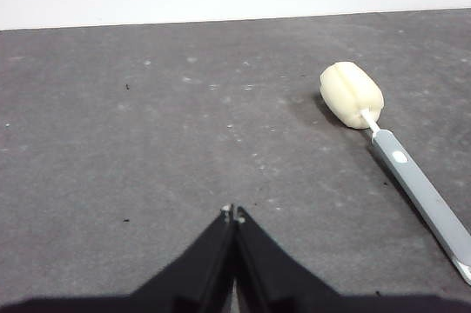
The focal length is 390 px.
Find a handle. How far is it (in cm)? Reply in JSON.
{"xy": [464, 252], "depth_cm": 26.1}
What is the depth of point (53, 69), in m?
0.541
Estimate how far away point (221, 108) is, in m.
0.460
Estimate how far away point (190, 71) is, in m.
0.547
